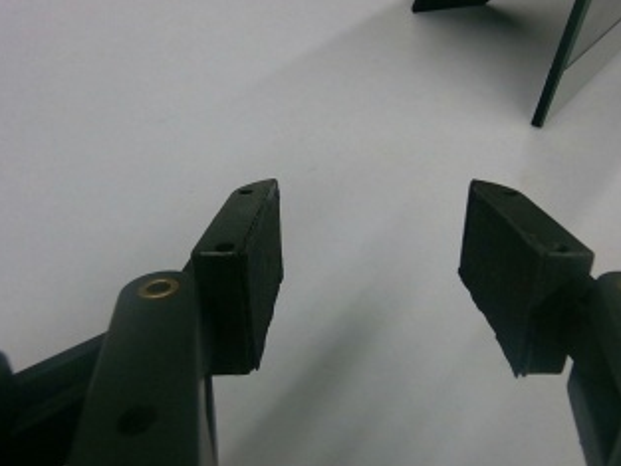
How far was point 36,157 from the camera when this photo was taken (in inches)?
6.46

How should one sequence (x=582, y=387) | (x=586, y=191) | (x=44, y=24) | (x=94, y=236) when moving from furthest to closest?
(x=44, y=24)
(x=586, y=191)
(x=94, y=236)
(x=582, y=387)

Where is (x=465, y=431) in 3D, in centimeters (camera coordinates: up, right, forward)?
(-5.9, 4.6, 12.4)

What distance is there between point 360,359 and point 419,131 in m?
0.10

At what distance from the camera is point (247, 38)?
0.20 m

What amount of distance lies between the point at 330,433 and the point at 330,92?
0.454 feet

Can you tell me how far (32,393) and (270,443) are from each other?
70 mm

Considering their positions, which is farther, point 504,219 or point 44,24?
point 44,24

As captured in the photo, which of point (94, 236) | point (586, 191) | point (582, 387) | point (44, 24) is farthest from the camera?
point (44, 24)

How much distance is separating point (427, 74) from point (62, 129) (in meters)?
0.16

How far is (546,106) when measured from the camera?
183 millimetres

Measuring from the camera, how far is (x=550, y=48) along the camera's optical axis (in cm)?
22.1

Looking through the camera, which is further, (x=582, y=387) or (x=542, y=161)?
(x=542, y=161)

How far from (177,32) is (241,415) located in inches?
6.68

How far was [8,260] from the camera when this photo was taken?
0.14 metres

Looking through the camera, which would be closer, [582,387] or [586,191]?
[582,387]

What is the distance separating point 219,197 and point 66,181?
0.175ft

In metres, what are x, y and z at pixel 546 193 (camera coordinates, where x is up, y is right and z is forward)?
(0.017, 0.098, 0.171)

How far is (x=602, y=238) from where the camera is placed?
0.16 meters

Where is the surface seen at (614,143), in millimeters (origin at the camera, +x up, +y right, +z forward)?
(42, 141, 188)

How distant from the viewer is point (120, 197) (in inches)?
6.20

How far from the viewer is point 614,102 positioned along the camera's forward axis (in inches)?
7.98

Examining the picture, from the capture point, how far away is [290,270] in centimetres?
14.7
